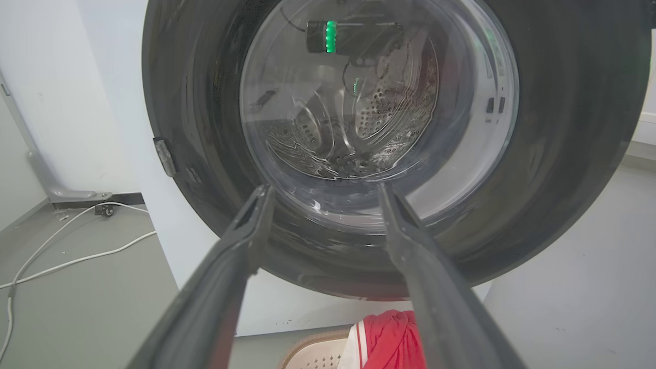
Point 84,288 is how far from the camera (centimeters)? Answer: 70 centimeters.
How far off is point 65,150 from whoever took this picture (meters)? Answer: 0.90 meters.
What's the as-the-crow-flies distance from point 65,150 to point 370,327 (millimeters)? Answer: 1138 millimeters.
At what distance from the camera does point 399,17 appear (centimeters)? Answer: 32 centimeters.
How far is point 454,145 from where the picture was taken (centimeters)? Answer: 40 centimeters.
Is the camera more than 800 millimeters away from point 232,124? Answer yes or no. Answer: No.
